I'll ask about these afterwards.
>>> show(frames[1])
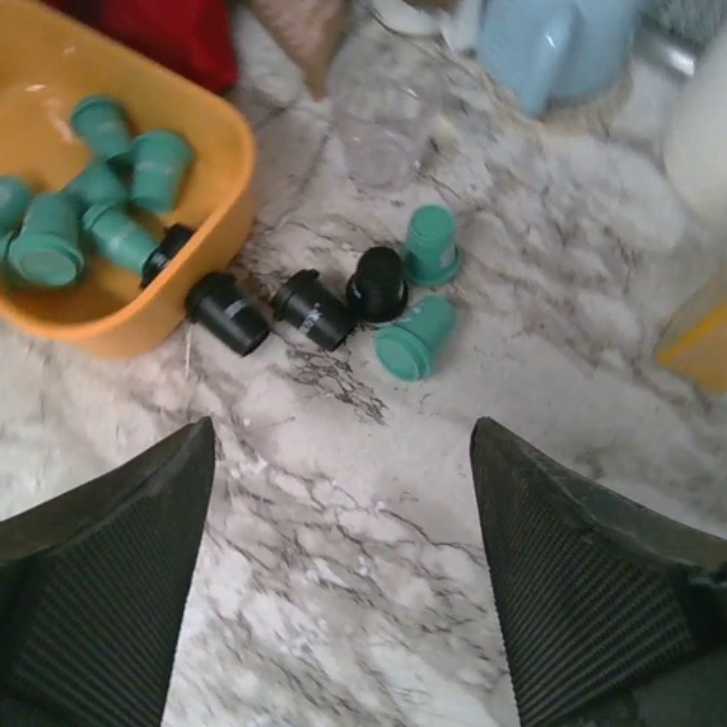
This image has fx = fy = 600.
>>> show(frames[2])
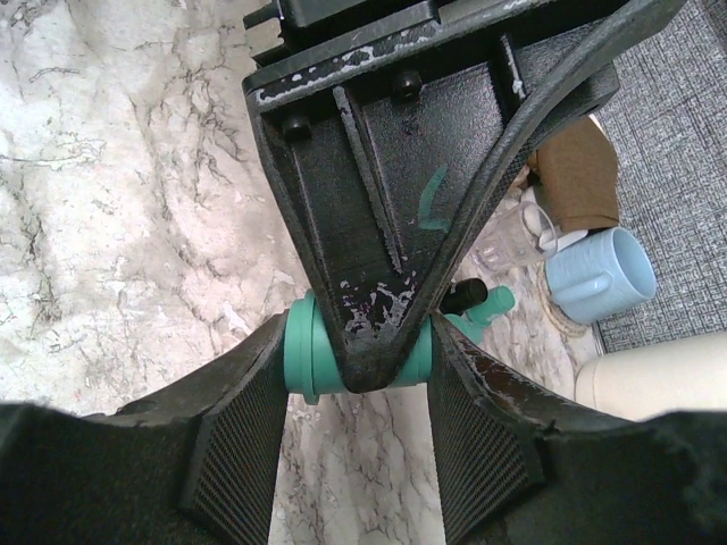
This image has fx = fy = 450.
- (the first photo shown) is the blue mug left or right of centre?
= right
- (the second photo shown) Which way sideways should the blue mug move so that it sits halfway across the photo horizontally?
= left
